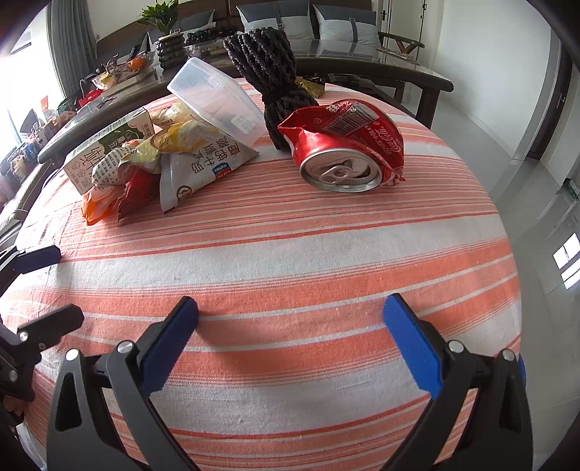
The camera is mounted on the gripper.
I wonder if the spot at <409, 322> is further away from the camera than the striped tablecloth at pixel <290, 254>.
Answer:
nope
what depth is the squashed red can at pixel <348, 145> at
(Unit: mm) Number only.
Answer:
112
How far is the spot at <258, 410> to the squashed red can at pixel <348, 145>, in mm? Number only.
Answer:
142
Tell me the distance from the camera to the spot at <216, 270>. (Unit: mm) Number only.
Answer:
123
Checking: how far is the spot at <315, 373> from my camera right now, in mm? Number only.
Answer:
90
